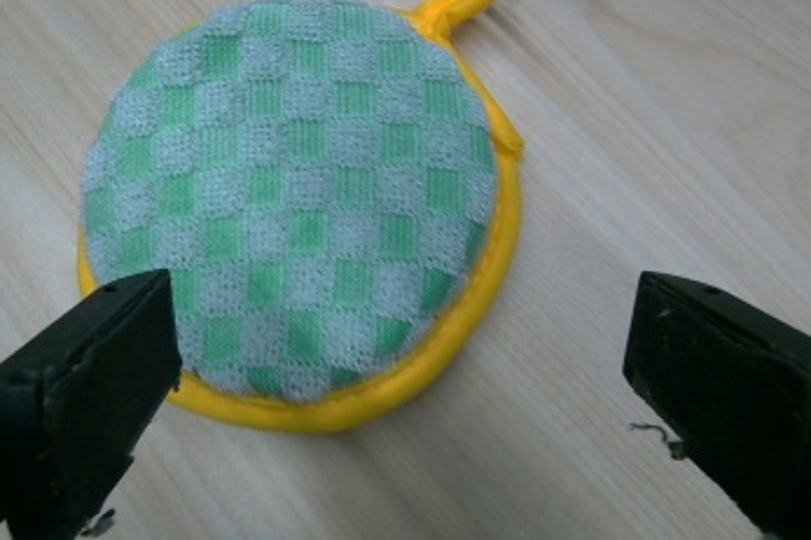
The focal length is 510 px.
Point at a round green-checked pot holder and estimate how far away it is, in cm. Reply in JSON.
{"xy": [293, 199], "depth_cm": 12.3}
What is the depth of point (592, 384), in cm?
14.0
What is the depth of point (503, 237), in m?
0.14
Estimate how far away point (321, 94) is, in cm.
12.9
